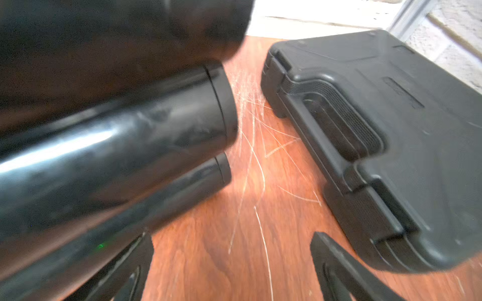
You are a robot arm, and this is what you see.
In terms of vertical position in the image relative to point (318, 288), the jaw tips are further up.
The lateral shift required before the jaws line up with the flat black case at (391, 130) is 136mm to the right.
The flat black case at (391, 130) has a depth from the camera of 146mm.
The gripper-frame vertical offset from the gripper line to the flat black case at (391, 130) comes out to 35mm up.
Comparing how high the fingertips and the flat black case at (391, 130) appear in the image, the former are lower.
